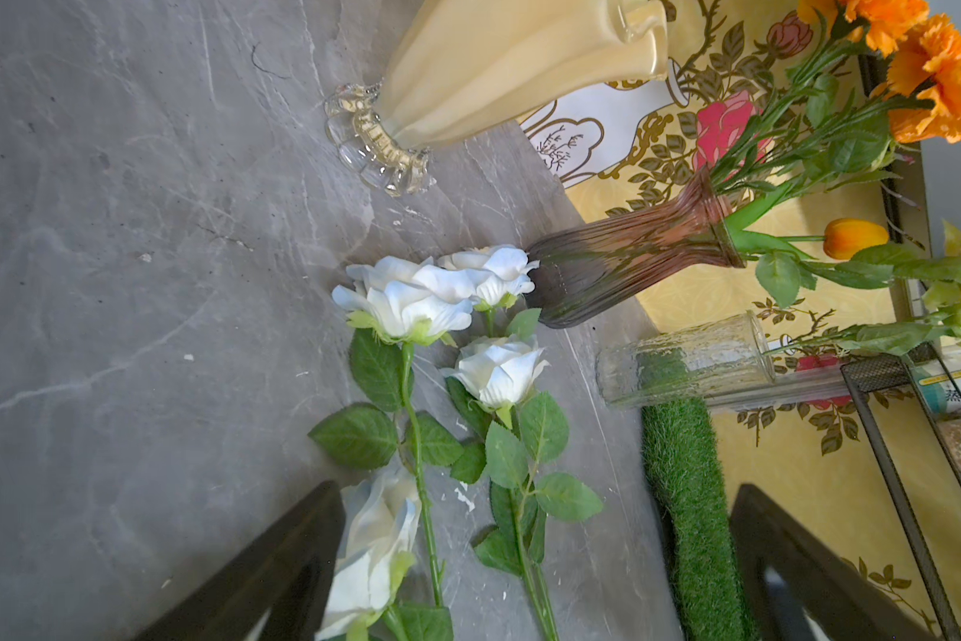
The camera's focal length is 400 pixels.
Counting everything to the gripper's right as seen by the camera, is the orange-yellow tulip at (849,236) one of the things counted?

yes

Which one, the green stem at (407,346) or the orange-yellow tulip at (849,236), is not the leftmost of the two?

the orange-yellow tulip

